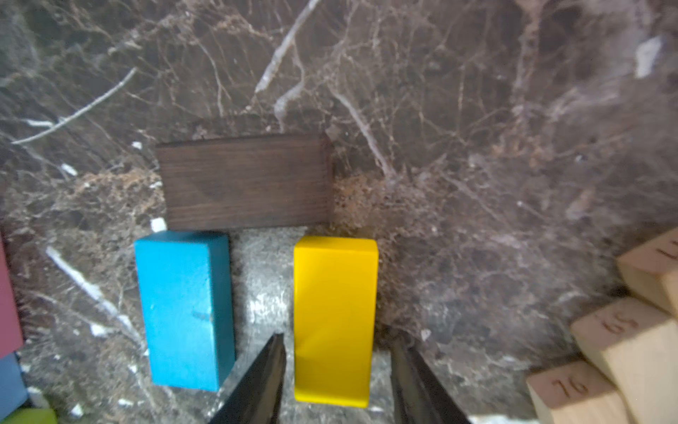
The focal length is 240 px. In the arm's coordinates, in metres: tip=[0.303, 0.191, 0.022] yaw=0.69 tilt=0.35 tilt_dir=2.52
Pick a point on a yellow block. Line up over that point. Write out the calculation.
Yellow block: at (336, 294)
Going straight down, the gripper lands at: (338, 348)
Error right in the picture ≈ 0.000 m
Error up in the picture ≈ 0.025 m
Picture right, in the arm's axes = (cos(yaw), sin(yaw)) = (cos(0.69), sin(0.69)) = (0.771, 0.637)
Picture up, in the arm's axes = (-sin(yaw), cos(yaw)) = (-0.637, 0.771)
Move = error right × picture right + error up × picture up = 0.000 × (0.771, 0.637) + 0.025 × (-0.637, 0.771) = (-0.016, 0.019) m
Target = tip + move = (0.303, 0.191) + (-0.016, 0.019) = (0.287, 0.210) m
Length of the move = √((-0.016)² + 0.019²) = 0.025 m
Lined up to begin with (within 0.02 m)? 0.025 ≥ 0.02, so no
